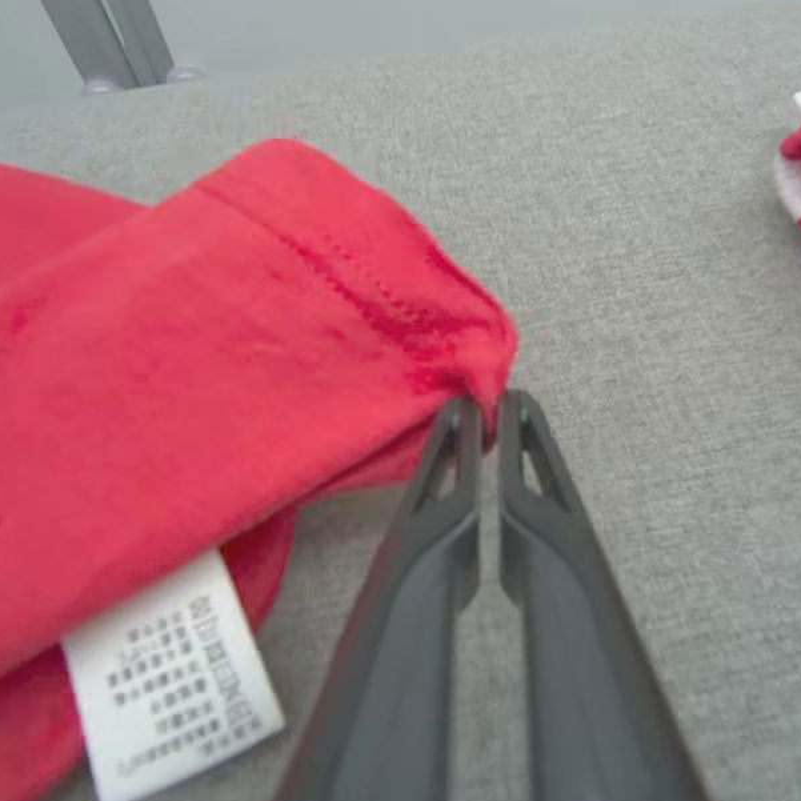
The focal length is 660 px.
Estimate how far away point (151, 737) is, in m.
0.090
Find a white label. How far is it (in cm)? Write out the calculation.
Location: (172, 676)
Edges: (78, 714), (255, 643)
Span in the image = √((255 − 78)² + (714 − 643)²) = 191 px
Physical span ≈ 2.6 cm
Distance = focal length × physical span ÷ span in the image = 660 × 2.6 ÷ 191 = 9.0 cm
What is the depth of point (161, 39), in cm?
51.0
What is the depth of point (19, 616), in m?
0.091
